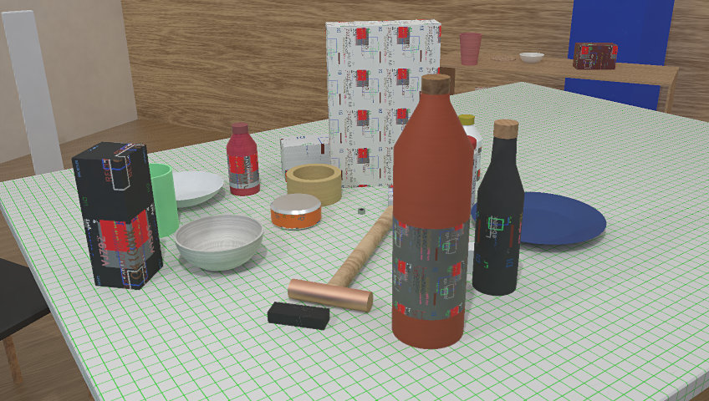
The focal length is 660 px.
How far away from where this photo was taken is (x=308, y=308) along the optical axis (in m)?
0.824

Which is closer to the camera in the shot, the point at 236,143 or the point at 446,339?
the point at 446,339

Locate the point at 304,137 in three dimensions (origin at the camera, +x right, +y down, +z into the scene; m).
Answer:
(-0.100, -0.126, 1.313)

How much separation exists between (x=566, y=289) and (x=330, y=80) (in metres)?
0.548

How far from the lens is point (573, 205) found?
1.123m

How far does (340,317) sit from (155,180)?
0.392 meters

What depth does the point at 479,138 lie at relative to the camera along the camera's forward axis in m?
1.205

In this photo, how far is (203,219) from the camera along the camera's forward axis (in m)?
1.008

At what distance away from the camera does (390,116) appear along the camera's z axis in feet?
3.957

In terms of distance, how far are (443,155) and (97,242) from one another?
1.631ft

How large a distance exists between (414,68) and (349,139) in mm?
175

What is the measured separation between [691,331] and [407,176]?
40.8 cm

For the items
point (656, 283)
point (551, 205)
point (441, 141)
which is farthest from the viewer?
point (551, 205)

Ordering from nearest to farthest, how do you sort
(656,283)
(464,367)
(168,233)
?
(464,367) < (656,283) < (168,233)

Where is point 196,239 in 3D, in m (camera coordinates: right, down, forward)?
(-0.240, 0.059, 0.999)

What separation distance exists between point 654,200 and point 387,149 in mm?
487

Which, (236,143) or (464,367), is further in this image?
(236,143)

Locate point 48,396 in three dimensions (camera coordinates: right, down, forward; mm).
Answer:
(-989, 635, 2124)

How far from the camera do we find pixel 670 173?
1.300 meters

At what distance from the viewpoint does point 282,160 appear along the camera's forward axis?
131.3 cm

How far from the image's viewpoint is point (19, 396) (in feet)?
6.975

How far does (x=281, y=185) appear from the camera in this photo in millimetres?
1271

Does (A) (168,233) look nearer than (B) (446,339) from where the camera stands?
No
